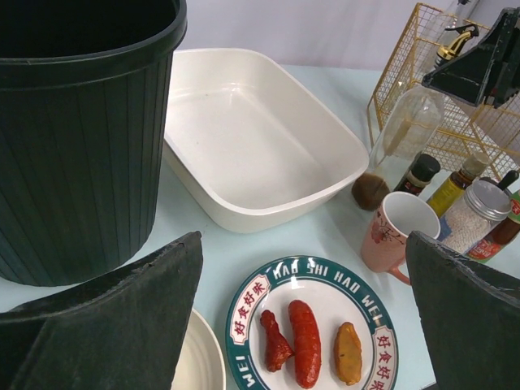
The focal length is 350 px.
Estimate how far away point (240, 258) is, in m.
0.450
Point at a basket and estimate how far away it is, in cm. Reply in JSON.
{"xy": [490, 123], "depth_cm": 80.1}
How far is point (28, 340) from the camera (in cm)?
5.7
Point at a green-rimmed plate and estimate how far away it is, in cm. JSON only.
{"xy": [305, 278], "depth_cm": 44.6}
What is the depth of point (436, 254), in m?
0.116
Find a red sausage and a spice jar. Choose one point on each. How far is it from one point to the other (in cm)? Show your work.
Red sausage: at (305, 329), depth ≈ 38.0 cm
Spice jar: at (480, 209), depth ≈ 43.7 cm
Difference across the image ≈ 25.4 cm
Depth difference = 43.7 − 38.0 = 5.7 cm
Total distance = √(difference across the image² + depth difference²) = √(25.4² + 5.7²) = 26.0 cm
